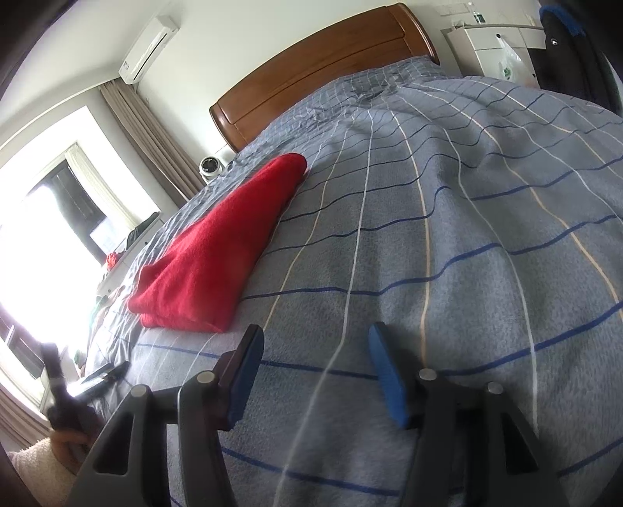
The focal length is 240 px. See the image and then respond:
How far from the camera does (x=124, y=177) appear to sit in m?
1.851

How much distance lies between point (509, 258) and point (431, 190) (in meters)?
0.084

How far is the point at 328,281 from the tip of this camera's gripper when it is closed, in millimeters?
31

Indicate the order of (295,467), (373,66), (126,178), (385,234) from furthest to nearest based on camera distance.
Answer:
(126,178)
(373,66)
(385,234)
(295,467)

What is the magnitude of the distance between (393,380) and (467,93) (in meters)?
0.430

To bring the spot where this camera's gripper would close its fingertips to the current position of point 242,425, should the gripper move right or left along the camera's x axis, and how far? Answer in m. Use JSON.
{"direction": "left", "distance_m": 0.035}

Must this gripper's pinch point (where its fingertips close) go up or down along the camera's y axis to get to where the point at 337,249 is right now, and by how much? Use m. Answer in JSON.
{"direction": "up", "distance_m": 0.048}

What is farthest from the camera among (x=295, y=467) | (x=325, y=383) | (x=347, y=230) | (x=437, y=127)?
(x=437, y=127)

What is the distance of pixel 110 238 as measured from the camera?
6.718 feet

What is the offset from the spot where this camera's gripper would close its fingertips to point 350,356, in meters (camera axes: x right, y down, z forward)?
(0.014, 0.002, -0.031)

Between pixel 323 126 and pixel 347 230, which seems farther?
pixel 323 126

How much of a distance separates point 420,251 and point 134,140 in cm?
282.7

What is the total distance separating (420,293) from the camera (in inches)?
4.09

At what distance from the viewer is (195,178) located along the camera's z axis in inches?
88.44

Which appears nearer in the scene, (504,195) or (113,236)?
(504,195)

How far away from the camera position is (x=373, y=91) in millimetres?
928

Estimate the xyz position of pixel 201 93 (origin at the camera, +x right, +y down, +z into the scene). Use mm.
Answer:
(-1044, -1597, 1590)

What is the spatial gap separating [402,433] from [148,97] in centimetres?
309.5

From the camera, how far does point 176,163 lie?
2.073m

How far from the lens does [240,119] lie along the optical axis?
1.654m

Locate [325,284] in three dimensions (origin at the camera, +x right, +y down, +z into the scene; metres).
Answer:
(0.006, 0.010, 0.140)

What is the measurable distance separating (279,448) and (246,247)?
157mm

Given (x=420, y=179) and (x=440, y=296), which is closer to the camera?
(x=440, y=296)

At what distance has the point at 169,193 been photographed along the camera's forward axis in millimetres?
2150

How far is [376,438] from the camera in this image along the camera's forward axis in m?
0.068

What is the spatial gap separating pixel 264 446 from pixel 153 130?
2.874 meters

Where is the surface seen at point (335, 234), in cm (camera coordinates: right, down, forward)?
(1.6, -2.5, 17.7)
